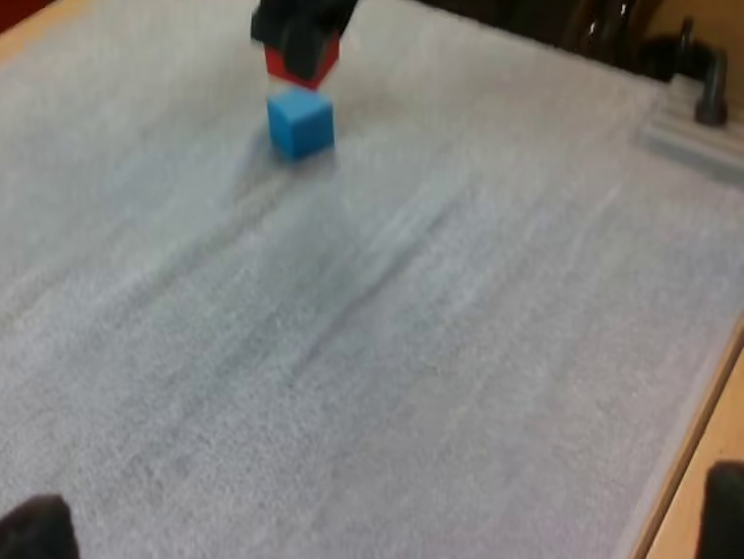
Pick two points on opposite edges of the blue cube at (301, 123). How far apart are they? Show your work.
Actual size ~ 5.2 cm
Endpoints: (271, 127), (332, 120)
Apparent size = sqrt((332 - 271)**2 + (127 - 120)**2) = 61 px
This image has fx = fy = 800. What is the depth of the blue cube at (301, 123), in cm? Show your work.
Depth = focal length * actual size / apparent size = 800 * 5.2 / 61 = 68.2 cm
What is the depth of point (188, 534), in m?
0.45
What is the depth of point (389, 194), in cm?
63.0
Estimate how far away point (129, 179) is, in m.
0.65
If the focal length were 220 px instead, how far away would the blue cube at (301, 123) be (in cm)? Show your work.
Depth = focal length * actual size / apparent size = 220 * 5.2 / 61 = 18.8 cm
